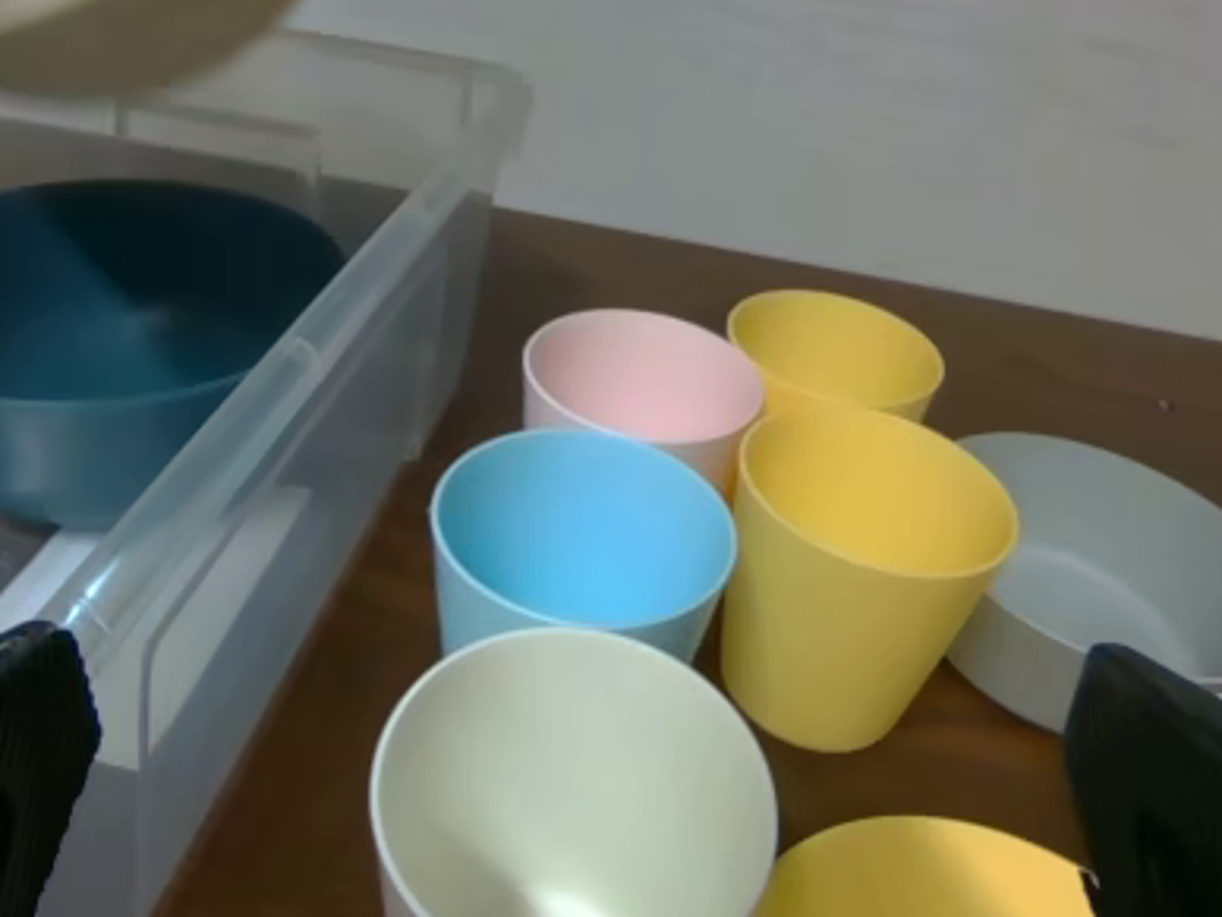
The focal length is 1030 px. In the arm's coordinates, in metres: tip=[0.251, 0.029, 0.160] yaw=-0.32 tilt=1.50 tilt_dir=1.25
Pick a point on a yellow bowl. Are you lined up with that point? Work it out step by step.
Yellow bowl: pixel (877, 868)
Spot straight below the gripper: below the picture
Gap right in the picture ≈ 0.080 m
Gap up in the picture ≈ 0.080 m
Picture right, in the arm's axes = (cos(yaw), sin(yaw)) = (cos(-0.32), sin(-0.32)) = (0.949, -0.315)
Picture up, in the arm's axes = (-sin(yaw), cos(yaw)) = (0.315, 0.949)
Move = gap right * picture right + gap up * picture up = 0.080 * (0.949, -0.315) + 0.080 * (0.315, 0.949) = (0.101, 0.051) m
New position = tip + move = (0.251, 0.029) + (0.101, 0.051) = (0.352, 0.080) m
Distance to move = sqrt(0.101^2 + 0.051^2) = 0.113 m
Lined up (within 0.02 m)? 0.113 >= 0.02, so no
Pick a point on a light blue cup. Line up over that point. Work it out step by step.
Light blue cup: pixel (584, 524)
Spot straight below the gripper: below the picture
Gap right in the picture ≈ 0.012 m
Gap up in the picture ≈ 0.169 m
Picture right, in the arm's axes = (cos(yaw), sin(yaw)) = (cos(-0.32), sin(-0.32)) = (0.949, -0.315)
Picture up, in the arm's axes = (-sin(yaw), cos(yaw)) = (0.315, 0.949)
Move = gap right * picture right + gap up * picture up = 0.012 * (0.949, -0.315) + 0.169 * (0.315, 0.949) = (0.065, 0.157) m
New position = tip + move = (0.251, 0.029) + (0.065, 0.157) = (0.316, 0.186) m
Distance to move = sqrt(0.065^2 + 0.157^2) = 0.170 m
Lined up before moving (within 0.02 m)? 0.170 >= 0.02, so no
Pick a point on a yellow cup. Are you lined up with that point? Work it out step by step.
Yellow cup: pixel (877, 518)
Spot straight below the gripper: below the picture
Gap right in the picture ≈ 0.106 m
Gap up in the picture ≈ 0.191 m
Picture right, in the arm's axes = (cos(yaw), sin(yaw)) = (cos(-0.32), sin(-0.32)) = (0.949, -0.315)
Picture up, in the arm's axes = (-sin(yaw), cos(yaw)) = (0.315, 0.949)
Move = gap right * picture right + gap up * picture up = 0.106 * (0.949, -0.315) + 0.191 * (0.315, 0.949) = (0.161, 0.148) m
New position = tip + move = (0.251, 0.029) + (0.161, 0.148) = (0.412, 0.177) m
Distance to move = sqrt(0.161^2 + 0.148^2) = 0.219 m
Lined up (within 0.02 m)? 0.219 >= 0.02, so no
